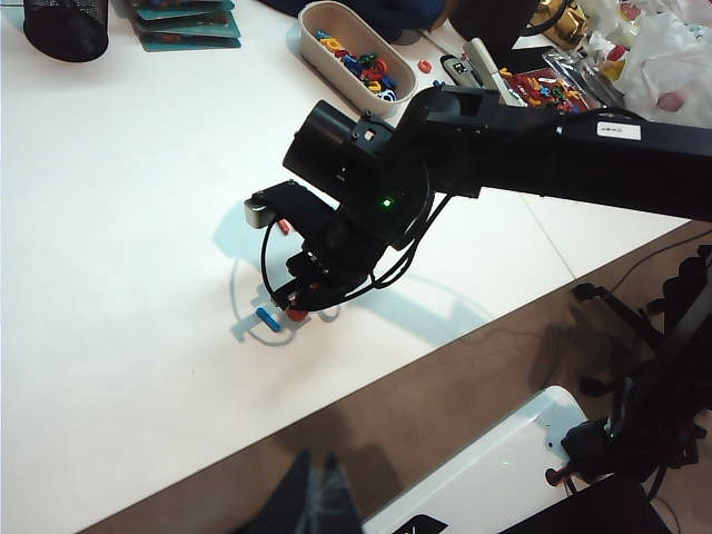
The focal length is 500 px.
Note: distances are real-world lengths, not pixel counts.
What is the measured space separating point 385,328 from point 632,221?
1.929 feet

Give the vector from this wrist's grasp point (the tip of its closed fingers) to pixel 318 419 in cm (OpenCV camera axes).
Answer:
(-11.6, 36.7, 125.5)

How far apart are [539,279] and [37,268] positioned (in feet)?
2.042

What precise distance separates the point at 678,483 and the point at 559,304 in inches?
28.82

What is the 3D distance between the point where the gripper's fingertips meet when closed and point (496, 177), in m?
0.296

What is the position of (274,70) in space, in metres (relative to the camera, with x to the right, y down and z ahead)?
(-0.127, -0.276, 0.706)

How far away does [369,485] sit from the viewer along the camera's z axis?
1.323 metres

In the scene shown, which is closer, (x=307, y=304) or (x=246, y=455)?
(x=307, y=304)

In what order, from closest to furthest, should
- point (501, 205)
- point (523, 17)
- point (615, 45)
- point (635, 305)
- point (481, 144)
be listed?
point (481, 144) < point (501, 205) < point (523, 17) < point (615, 45) < point (635, 305)

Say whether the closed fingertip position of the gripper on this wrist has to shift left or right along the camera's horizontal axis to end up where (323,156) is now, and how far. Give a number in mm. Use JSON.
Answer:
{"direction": "left", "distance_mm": 24}

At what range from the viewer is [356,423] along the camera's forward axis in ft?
4.549

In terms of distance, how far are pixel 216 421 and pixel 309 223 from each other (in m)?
0.202

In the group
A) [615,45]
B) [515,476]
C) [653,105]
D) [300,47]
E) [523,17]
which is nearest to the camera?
[515,476]

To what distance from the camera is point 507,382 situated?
167.3 cm

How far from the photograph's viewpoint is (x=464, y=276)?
0.684 metres

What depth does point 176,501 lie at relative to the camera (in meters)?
1.130

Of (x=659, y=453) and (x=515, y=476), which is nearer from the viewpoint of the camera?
(x=659, y=453)

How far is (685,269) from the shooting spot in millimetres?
1811

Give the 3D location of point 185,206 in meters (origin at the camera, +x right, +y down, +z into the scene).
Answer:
(-0.197, -0.068, 0.553)

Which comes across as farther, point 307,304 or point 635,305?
point 635,305

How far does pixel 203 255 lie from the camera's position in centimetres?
53.6

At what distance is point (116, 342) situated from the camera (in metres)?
0.462

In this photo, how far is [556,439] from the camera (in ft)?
2.069

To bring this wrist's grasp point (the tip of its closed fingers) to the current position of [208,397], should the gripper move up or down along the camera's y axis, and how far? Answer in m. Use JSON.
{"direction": "down", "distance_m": 0.083}

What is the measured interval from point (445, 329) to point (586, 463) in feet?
0.737

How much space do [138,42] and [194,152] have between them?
170mm

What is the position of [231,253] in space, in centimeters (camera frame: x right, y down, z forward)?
(-14.6, -1.7, 55.2)
